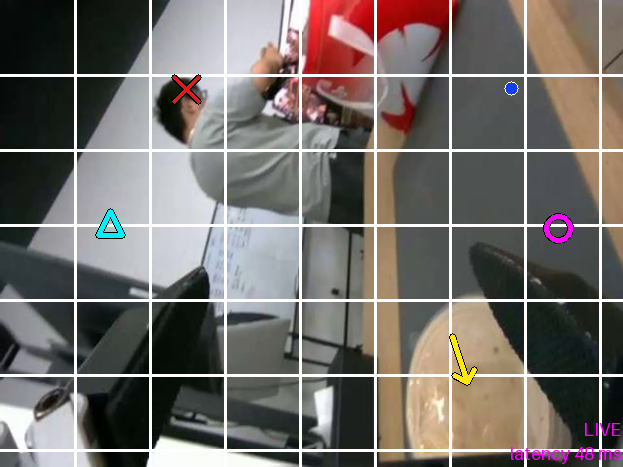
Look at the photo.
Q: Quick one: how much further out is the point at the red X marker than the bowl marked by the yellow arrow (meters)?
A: about 1.18 meters
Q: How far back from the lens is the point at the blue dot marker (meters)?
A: about 0.41 meters
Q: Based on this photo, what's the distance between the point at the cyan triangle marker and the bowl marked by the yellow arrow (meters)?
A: about 3.59 meters
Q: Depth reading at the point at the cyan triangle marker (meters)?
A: about 3.16 meters
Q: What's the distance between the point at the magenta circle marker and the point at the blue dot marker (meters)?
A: about 0.18 meters
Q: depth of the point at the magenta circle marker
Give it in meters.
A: about 0.31 meters
